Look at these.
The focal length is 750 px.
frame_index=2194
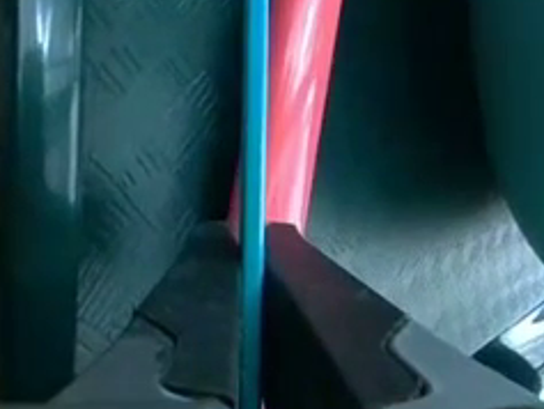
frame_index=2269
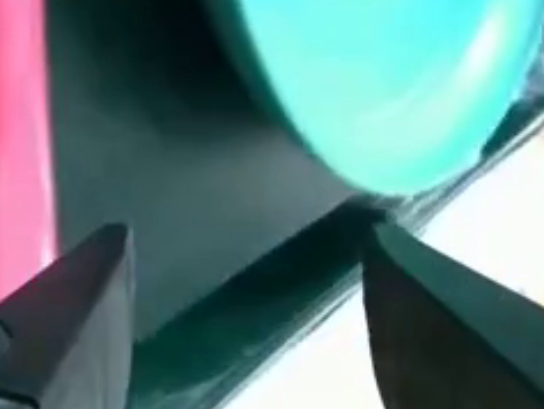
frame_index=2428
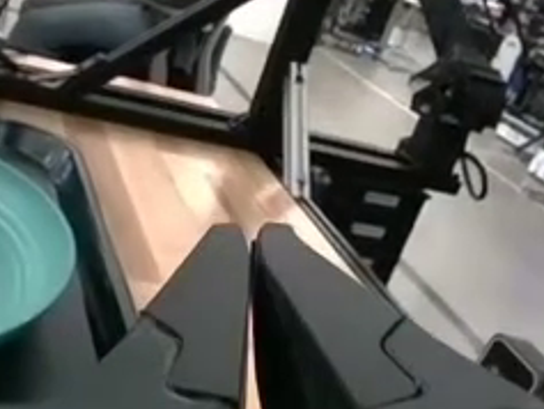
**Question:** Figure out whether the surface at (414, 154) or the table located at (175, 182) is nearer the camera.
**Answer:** the table located at (175, 182)

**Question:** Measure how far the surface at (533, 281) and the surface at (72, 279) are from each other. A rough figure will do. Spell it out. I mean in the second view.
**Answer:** fifty centimetres

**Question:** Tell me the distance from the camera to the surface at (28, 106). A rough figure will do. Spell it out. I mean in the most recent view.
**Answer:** seventy-one centimetres

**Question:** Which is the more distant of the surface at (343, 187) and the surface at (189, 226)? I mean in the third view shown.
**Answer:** the surface at (343, 187)

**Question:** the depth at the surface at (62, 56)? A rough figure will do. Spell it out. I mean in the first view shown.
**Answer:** eight centimetres

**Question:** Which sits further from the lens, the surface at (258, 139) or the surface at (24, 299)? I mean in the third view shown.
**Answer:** the surface at (258, 139)

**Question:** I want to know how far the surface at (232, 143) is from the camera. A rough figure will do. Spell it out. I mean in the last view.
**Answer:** eighty-two centimetres

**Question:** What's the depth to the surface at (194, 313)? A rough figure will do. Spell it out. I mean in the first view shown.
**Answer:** eight centimetres

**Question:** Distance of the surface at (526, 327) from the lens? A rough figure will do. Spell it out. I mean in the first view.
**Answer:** twenty-six centimetres

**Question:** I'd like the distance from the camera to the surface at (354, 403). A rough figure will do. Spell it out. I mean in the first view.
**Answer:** seven centimetres

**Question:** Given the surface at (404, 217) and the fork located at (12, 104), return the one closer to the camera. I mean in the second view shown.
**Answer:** the fork located at (12, 104)

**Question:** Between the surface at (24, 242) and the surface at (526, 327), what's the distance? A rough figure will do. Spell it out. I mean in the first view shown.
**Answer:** twenty-one centimetres

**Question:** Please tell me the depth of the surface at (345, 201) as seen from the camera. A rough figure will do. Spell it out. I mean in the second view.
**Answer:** twenty-eight centimetres

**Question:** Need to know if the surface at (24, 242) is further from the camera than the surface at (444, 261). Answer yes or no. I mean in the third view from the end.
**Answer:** no

